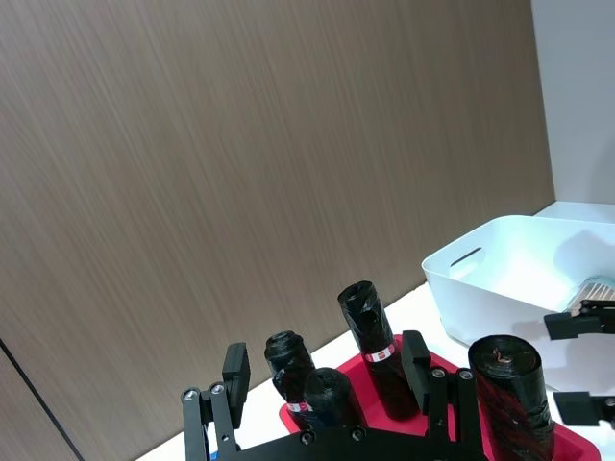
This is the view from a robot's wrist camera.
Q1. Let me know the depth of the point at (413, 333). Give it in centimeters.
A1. That's 17.4 cm.

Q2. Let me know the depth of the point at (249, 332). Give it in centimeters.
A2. That's 56.4 cm.

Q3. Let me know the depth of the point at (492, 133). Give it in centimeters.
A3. That's 74.0 cm.

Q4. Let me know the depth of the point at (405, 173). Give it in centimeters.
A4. That's 65.7 cm.

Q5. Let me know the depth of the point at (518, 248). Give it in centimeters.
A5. That's 58.9 cm.

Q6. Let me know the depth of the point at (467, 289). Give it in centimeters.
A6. That's 45.0 cm.

